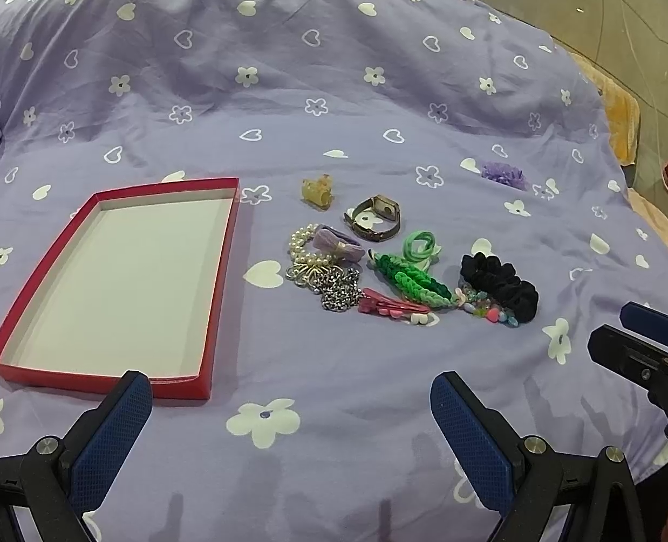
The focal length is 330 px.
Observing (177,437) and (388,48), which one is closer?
(177,437)

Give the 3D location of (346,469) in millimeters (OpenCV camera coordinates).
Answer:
(10, 108, 160)

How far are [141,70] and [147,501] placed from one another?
2.091 feet

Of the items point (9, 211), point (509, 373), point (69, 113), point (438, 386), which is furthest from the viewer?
point (69, 113)

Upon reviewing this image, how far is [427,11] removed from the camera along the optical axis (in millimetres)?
545

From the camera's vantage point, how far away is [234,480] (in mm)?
147

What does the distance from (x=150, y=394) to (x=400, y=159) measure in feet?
1.593

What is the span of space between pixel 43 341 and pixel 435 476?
32.9 cm

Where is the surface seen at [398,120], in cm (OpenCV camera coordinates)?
(12.8, -28.2, 57.8)

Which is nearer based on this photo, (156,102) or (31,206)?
(31,206)

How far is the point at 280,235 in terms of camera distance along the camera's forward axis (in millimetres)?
349

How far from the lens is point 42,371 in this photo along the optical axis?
165 mm

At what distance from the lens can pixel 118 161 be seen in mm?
441

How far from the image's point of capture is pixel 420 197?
1.382ft

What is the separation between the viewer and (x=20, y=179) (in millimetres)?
385

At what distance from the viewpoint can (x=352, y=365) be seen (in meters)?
0.229

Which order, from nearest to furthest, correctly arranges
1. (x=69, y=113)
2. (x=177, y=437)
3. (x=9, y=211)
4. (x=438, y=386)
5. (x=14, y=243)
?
(x=438, y=386), (x=177, y=437), (x=14, y=243), (x=9, y=211), (x=69, y=113)

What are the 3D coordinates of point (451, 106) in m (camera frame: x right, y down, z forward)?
(0.245, -0.327, 0.584)

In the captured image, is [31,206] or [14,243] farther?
[31,206]

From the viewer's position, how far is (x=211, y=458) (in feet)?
0.507

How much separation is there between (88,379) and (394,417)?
0.202m

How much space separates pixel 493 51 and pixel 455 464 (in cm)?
79.0

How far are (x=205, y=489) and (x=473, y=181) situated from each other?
0.490 meters
